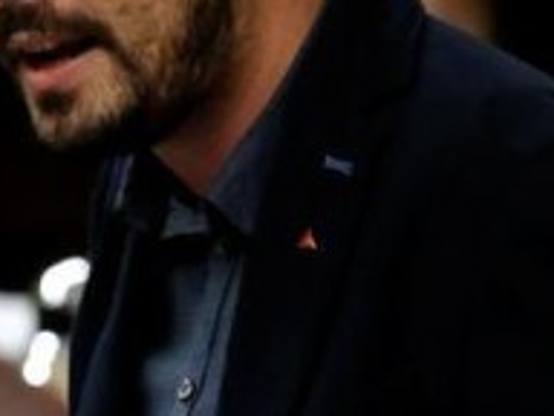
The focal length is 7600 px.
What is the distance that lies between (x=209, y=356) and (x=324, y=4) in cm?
18

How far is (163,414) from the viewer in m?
3.70

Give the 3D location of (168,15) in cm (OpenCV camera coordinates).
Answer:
(-5, -9, 361)

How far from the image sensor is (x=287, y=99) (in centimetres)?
358

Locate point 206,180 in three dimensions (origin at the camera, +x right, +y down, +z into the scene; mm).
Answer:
(-34, -13, 3696)

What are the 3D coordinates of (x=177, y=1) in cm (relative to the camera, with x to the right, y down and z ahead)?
(-5, -10, 361)

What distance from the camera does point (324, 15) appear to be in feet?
11.9

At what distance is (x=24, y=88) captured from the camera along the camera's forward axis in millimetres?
3683

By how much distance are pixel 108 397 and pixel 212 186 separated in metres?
0.13

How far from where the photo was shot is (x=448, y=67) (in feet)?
11.5

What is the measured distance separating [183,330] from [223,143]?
0.33ft

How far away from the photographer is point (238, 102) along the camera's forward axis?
3.68 m

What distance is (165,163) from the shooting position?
373 centimetres

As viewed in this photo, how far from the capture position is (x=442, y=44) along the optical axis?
3.56 meters

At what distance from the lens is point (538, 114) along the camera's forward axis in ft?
11.1
